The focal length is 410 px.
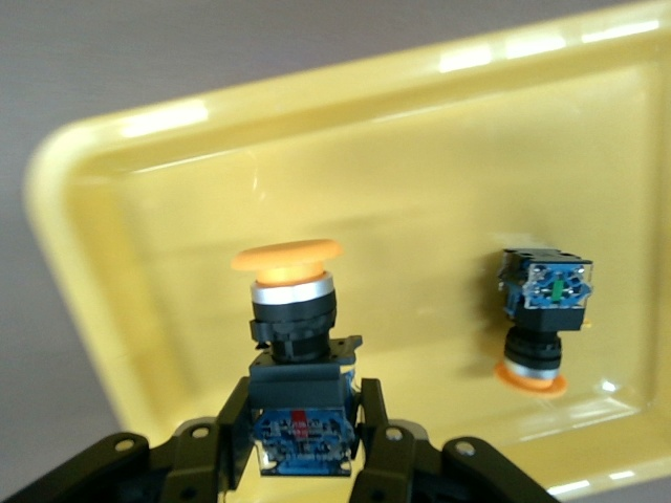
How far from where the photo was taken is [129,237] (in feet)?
0.665

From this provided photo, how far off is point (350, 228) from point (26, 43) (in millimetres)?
170

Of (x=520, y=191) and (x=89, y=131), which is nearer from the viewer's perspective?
(x=89, y=131)

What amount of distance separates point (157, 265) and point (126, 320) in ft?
0.102

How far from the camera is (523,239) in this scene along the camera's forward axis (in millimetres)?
228

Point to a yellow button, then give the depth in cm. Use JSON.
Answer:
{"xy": [288, 304], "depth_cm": 13.4}

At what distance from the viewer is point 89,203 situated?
182mm

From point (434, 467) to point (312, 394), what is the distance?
4.4 cm

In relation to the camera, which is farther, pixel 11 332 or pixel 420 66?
pixel 11 332

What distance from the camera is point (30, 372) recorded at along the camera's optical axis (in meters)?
0.222

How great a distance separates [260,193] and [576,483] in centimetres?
25.6

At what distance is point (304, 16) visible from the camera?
187 millimetres

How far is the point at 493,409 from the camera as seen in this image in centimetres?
25.8

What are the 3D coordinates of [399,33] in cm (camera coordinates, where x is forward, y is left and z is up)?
(19.3, -3.0, 10.5)

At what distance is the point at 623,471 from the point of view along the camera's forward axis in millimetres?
248

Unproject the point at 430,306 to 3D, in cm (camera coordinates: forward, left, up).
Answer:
(23.4, -5.3, -3.1)

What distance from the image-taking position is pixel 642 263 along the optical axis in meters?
0.240

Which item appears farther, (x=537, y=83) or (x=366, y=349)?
(x=366, y=349)
